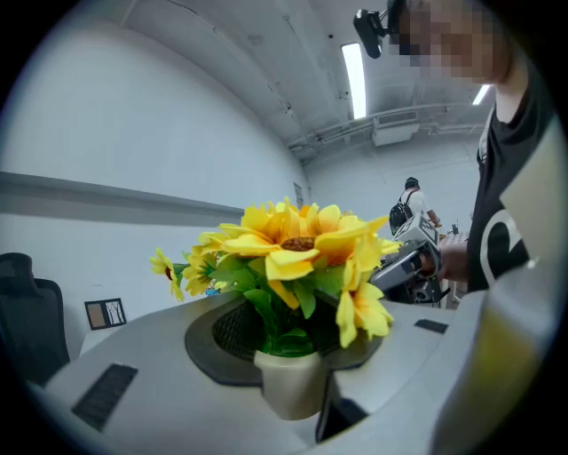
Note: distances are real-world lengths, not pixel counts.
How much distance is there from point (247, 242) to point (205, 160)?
42.77 inches

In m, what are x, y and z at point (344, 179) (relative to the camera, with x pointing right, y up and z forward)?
(1.359, 1.022, 2.677)

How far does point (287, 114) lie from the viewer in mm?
1590

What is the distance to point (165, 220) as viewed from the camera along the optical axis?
70.0cm

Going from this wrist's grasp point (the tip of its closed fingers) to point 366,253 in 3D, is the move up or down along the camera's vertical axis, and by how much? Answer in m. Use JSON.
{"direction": "up", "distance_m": 0.037}

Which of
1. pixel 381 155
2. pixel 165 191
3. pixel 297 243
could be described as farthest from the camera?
pixel 381 155

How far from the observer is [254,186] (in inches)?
53.02

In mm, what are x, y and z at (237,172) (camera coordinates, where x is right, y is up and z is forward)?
(-418, 492, 1158)

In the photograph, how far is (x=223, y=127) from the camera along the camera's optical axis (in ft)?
3.441

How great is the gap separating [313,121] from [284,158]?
90.8 centimetres

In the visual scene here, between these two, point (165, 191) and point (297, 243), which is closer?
point (297, 243)

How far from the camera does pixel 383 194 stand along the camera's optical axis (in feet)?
7.597

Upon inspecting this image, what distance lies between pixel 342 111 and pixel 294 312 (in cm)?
279.9

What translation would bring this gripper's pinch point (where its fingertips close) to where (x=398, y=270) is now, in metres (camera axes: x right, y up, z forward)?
(0.160, -0.011, 0.041)

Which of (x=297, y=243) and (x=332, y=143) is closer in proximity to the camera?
(x=297, y=243)

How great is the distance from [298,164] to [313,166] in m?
0.422

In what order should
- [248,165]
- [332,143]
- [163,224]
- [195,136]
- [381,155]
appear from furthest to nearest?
[332,143], [381,155], [248,165], [195,136], [163,224]

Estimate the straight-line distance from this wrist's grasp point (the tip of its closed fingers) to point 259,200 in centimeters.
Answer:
133.4

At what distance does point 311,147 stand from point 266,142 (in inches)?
47.82

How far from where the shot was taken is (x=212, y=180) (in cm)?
90.8

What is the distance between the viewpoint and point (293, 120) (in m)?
1.759

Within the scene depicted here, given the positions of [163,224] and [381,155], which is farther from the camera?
[381,155]

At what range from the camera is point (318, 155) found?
9.621 ft

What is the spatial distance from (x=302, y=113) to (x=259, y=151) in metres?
1.168

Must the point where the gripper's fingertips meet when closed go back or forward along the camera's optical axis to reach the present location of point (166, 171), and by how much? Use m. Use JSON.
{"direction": "forward", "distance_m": 0.500}

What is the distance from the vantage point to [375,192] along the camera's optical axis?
2.389m

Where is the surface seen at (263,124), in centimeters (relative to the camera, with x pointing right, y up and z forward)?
(-29.3, 153.0, 173.3)
